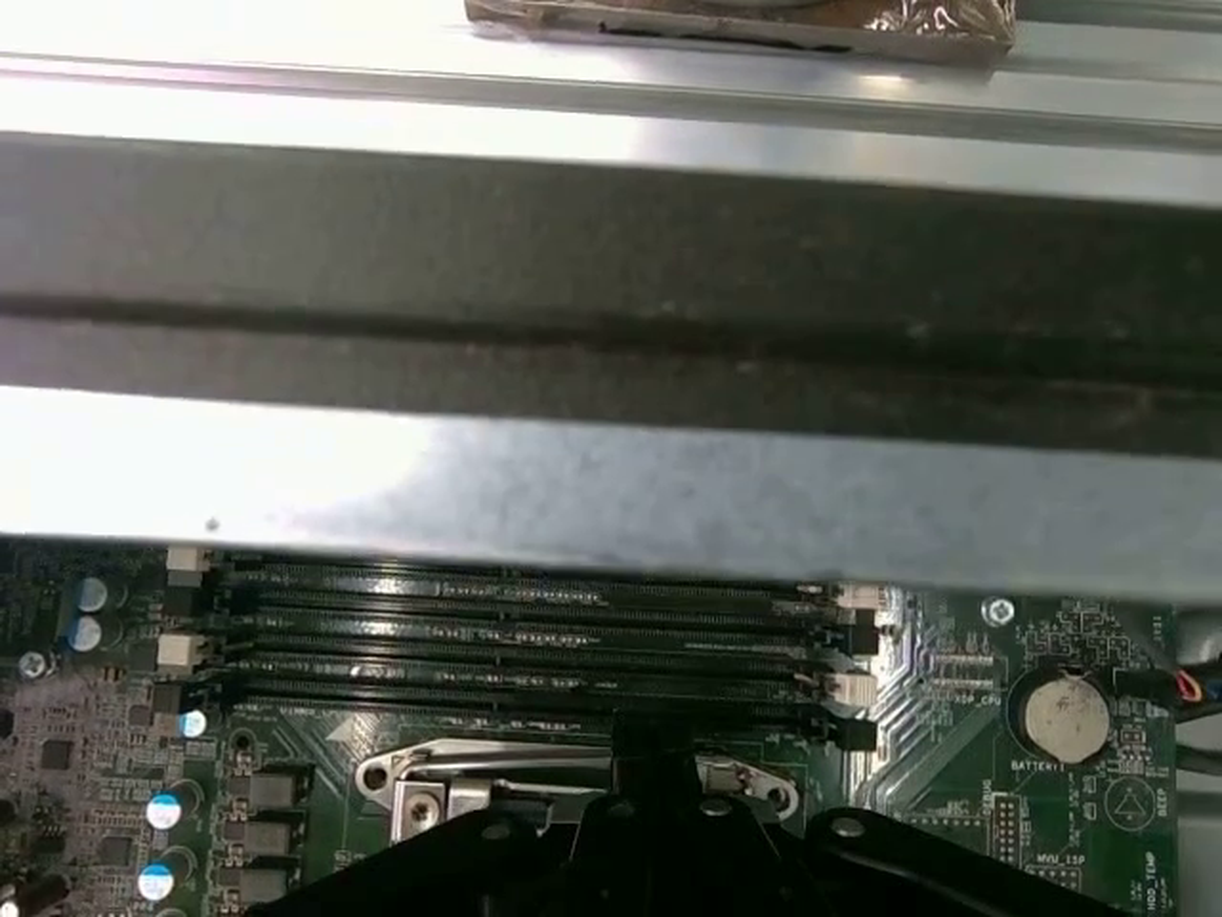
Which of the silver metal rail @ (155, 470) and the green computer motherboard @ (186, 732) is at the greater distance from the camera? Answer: The green computer motherboard
